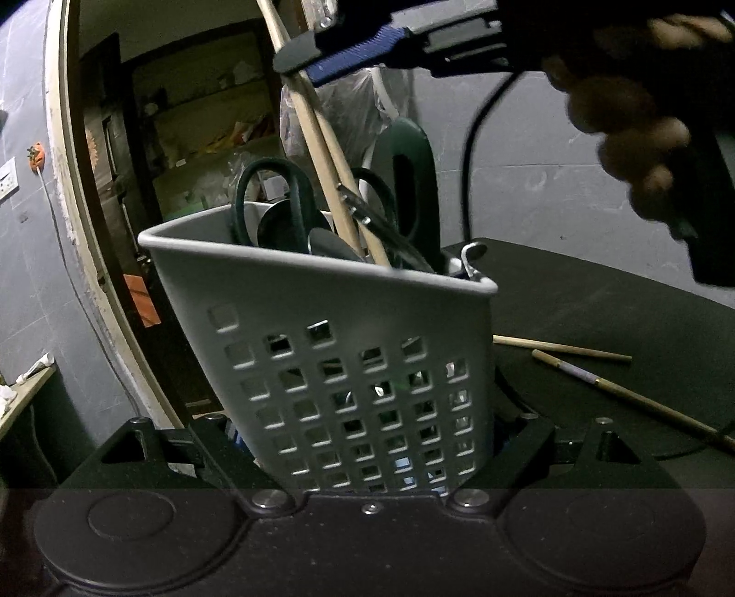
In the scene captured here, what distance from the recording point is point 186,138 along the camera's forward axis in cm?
163.8

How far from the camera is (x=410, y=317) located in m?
0.076

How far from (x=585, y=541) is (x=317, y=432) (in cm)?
7.1

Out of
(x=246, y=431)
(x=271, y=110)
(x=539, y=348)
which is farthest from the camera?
(x=271, y=110)

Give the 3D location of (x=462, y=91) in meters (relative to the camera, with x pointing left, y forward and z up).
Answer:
(-0.176, 0.545, 0.439)

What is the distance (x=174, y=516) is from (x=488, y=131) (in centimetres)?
67.1

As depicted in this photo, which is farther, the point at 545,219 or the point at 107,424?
the point at 107,424

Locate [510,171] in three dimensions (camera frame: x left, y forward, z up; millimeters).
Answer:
(-246, 537, 259)

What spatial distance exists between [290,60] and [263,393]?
0.154m

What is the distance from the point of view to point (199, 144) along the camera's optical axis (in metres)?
1.680

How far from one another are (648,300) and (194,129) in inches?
87.20

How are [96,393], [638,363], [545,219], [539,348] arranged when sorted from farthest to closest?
[96,393], [545,219], [539,348], [638,363]

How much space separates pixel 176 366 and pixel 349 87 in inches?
60.58

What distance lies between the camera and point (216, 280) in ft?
0.221

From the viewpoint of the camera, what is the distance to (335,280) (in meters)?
0.070

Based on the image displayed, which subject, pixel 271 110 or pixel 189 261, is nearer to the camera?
pixel 189 261

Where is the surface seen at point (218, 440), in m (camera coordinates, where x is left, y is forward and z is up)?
(0.042, 0.083, -0.033)

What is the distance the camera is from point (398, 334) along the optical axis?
78 millimetres

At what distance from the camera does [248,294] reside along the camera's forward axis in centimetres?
6.9

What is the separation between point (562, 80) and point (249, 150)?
2.093 metres

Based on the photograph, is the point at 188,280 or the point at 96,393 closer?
the point at 188,280

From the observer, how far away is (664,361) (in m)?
0.214

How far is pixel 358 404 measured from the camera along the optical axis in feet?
0.281
